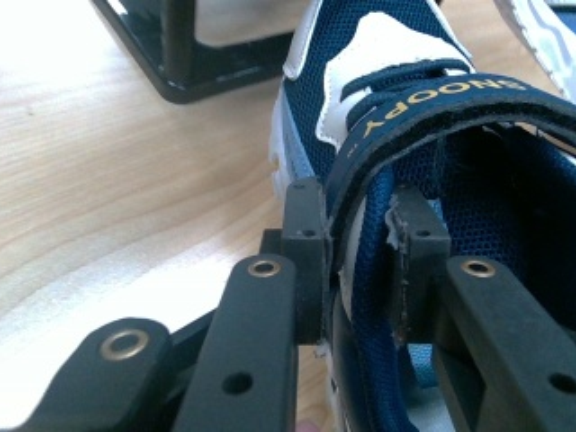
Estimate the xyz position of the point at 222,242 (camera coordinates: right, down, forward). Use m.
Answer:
(-0.034, 0.014, 0.207)

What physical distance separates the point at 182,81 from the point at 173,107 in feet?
0.053

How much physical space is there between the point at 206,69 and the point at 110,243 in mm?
122

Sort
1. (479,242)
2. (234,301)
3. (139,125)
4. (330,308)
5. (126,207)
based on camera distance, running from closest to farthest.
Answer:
(234,301) < (330,308) < (479,242) < (126,207) < (139,125)

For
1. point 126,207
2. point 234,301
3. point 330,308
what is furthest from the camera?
point 126,207

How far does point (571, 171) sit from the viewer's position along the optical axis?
0.312 ft

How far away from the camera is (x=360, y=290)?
0.091 m

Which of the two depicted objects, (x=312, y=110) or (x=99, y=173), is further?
(x=99, y=173)

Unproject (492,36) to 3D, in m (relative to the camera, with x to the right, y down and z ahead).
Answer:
(0.220, -0.193, 0.398)

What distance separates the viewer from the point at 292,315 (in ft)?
0.211

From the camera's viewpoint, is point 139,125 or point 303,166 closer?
point 303,166

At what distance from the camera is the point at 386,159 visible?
3.70 inches

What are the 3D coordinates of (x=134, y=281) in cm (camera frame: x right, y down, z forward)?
(-7.1, 3.0, 18.7)

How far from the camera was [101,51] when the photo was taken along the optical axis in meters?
0.249

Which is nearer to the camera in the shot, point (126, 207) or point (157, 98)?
point (126, 207)

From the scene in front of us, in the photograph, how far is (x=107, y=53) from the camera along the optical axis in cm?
24.9

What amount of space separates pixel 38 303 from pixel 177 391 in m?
0.141

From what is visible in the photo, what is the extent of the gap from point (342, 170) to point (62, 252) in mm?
148

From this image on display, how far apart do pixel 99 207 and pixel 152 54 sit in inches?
4.01

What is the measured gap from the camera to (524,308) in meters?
0.061

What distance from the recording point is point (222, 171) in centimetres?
22.8

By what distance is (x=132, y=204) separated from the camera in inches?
8.07
